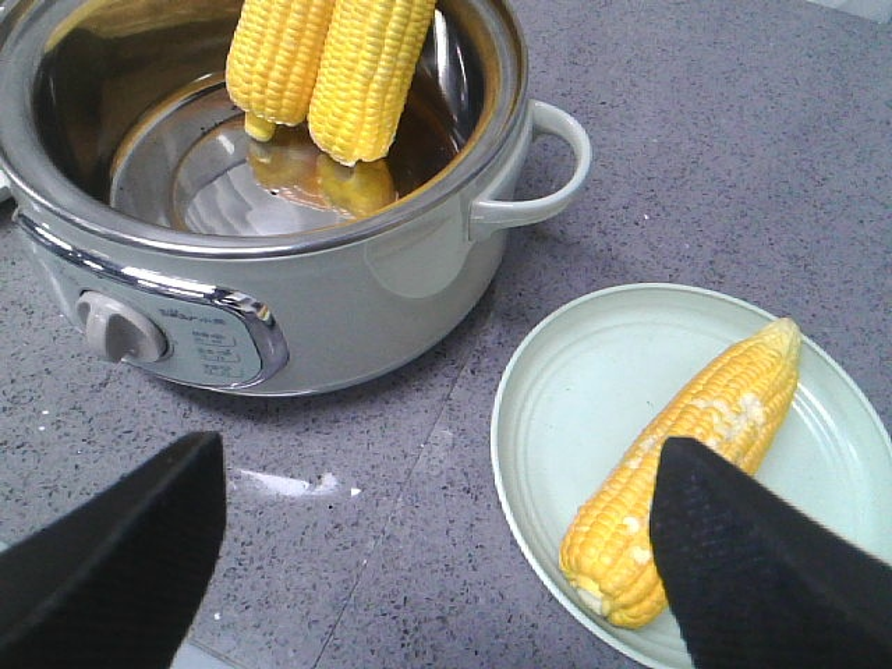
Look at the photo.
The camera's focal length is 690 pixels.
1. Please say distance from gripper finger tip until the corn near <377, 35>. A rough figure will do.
27cm.
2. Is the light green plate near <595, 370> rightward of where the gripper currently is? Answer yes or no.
Yes.
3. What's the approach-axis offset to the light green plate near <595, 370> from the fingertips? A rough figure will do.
24cm.
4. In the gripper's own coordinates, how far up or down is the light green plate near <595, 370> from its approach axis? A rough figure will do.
Down 9cm.
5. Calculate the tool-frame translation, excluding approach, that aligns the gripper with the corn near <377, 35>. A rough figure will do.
Left 3cm / up 8cm.
